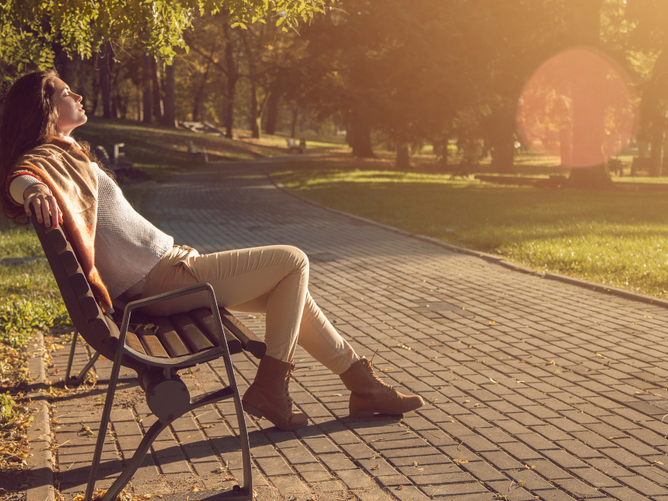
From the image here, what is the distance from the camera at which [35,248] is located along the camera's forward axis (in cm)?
923

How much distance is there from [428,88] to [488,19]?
2897 mm

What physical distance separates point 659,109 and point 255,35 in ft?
88.2

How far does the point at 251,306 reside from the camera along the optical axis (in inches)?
155

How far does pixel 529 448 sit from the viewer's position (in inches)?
143

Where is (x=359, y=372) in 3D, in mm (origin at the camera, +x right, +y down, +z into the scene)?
(143, 691, 3967)

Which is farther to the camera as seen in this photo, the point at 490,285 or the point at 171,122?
the point at 171,122

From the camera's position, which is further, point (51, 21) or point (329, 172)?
point (329, 172)

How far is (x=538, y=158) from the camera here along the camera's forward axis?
5710cm

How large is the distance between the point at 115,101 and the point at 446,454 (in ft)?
198

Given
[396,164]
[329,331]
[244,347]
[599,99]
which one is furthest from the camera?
[396,164]

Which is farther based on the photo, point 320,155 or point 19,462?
point 320,155

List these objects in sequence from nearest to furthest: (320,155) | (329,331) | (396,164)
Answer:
(329,331), (396,164), (320,155)

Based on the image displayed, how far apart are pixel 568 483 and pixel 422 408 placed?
1.11 metres

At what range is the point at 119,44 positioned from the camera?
7.53 m

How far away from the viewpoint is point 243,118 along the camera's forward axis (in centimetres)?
7598

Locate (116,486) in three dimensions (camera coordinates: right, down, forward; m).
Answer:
(-0.91, 0.99, 2.89)

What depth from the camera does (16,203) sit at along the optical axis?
306 cm

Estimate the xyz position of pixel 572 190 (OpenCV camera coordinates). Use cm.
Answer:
(773, -196, 2299)

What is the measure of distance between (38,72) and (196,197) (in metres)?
15.0

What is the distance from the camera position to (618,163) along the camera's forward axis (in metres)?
36.4

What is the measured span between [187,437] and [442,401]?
1.58m

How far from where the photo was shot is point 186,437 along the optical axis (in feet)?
12.2
